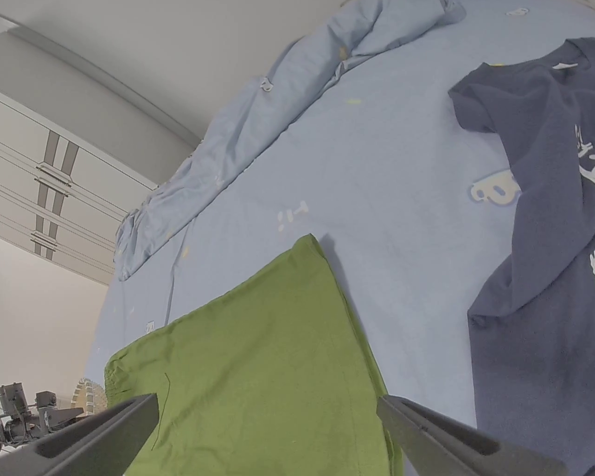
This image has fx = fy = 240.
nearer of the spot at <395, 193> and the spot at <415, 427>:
The spot at <415, 427>.
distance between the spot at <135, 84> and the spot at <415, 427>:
175.2 cm.
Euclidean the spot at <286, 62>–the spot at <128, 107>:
125.5 cm.
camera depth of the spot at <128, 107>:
117.8 cm.
